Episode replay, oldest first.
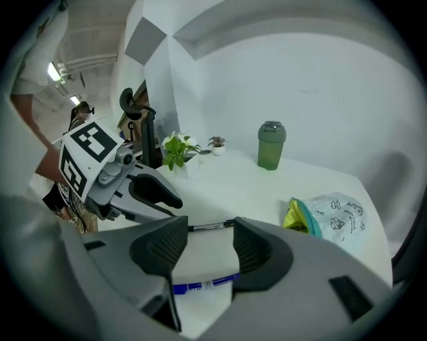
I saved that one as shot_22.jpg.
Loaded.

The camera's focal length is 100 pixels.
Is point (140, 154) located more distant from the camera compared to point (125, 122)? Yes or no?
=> no
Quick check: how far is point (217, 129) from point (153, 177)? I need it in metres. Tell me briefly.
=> Looks like 0.547 m.
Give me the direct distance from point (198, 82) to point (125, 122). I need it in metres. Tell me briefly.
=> I get 2.986 m.
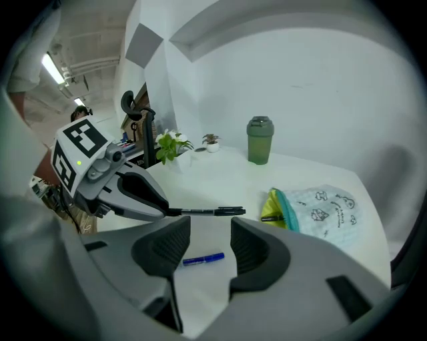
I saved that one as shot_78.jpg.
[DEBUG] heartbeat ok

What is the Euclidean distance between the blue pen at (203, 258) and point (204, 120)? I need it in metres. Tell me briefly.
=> ~0.715 m
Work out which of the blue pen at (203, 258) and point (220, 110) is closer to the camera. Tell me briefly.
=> The blue pen at (203, 258) is closer.
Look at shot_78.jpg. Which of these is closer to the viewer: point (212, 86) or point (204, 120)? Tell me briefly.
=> Point (212, 86), by the look of it.
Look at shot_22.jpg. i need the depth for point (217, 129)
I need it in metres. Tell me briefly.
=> About 0.620 m from the camera.
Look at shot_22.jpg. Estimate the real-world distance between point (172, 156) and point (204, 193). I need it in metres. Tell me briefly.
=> They're about 0.125 m apart.
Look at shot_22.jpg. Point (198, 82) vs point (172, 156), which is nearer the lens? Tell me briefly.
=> Point (172, 156) is closer to the camera.
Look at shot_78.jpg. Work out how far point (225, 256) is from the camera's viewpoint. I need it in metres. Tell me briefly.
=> Estimated at 0.118 m.
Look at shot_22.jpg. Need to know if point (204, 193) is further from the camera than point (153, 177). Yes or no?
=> yes
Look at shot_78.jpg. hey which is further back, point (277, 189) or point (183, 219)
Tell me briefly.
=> The farther one is point (277, 189).
